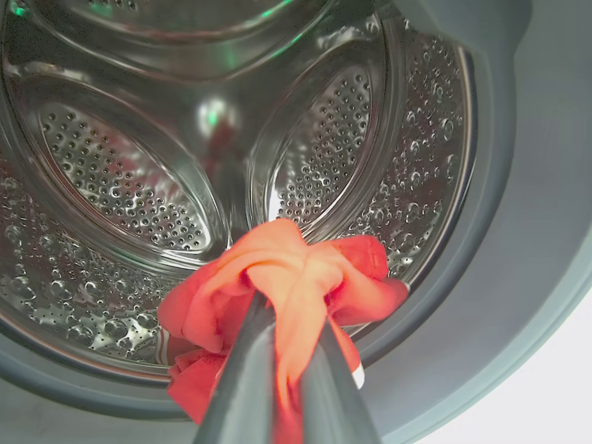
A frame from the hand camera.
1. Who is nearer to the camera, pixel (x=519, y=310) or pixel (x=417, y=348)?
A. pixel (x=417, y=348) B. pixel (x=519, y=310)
B
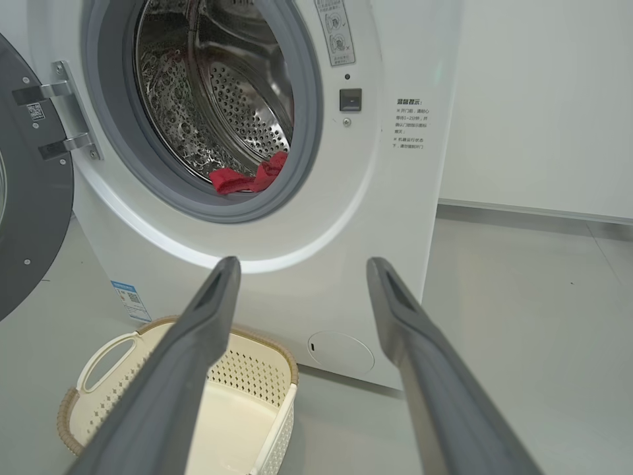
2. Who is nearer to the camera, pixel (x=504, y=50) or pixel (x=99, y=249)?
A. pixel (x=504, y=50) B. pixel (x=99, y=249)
B
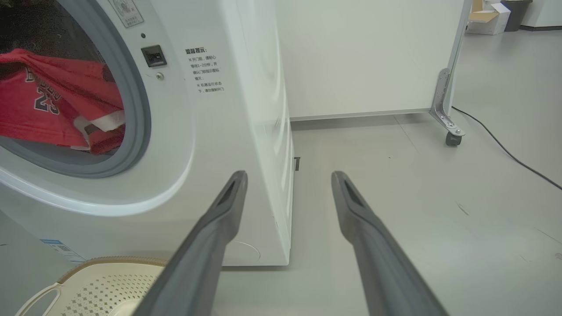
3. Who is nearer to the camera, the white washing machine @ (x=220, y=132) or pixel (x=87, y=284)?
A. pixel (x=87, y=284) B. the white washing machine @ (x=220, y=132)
B
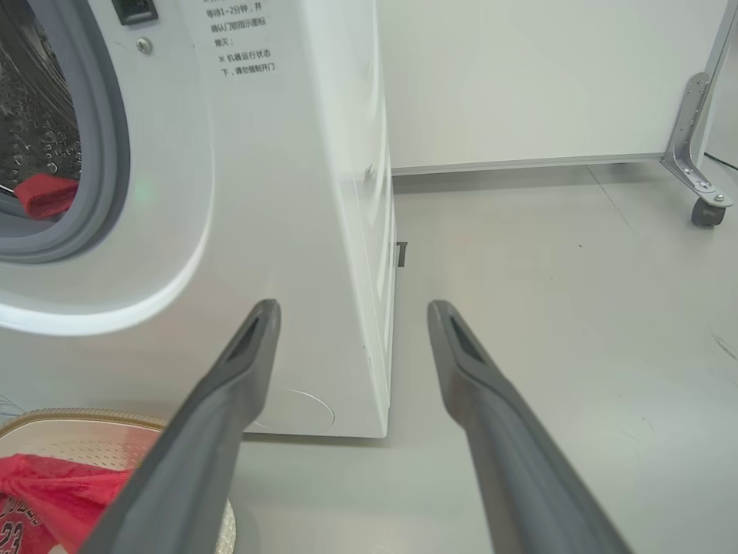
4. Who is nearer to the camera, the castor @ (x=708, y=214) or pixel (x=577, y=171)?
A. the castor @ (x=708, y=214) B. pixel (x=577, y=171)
A
